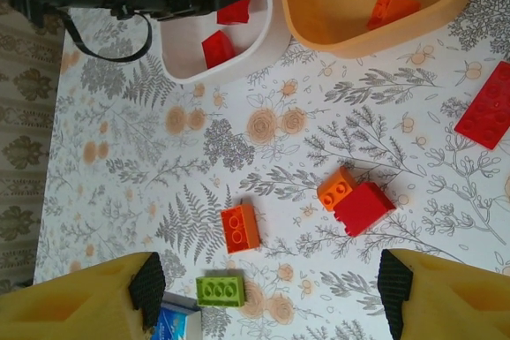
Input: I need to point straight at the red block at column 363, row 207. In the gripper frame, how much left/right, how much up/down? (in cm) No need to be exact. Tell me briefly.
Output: You'd move 8 centimeters right and 11 centimeters down.
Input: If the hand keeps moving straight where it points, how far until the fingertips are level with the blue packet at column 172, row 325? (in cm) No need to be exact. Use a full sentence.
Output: Looking down the gripper's axis, the fingertips are behind the blue packet at column 172, row 325 by 20 centimeters.
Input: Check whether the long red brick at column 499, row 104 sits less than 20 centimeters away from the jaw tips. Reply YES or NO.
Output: NO.
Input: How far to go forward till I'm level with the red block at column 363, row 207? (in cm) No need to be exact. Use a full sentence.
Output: In the pointing direction, the distance still to close between the jaws and the red block at column 363, row 207 is 17 centimeters.
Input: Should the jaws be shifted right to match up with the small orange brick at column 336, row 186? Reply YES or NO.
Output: YES.
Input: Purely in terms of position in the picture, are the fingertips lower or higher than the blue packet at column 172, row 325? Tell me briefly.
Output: The fingertips are higher in the picture.
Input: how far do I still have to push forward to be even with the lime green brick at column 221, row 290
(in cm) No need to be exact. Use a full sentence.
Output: The lime green brick at column 221, row 290 lies ahead of the gripper tips, along the gripper axis, by 21 centimeters.
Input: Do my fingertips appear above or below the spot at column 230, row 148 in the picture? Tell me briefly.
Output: In the picture, the fingertips are below the spot at column 230, row 148.
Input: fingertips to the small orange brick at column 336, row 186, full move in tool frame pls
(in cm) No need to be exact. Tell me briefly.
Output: Move 6 centimeters right, 10 centimeters down and 19 centimeters forward.
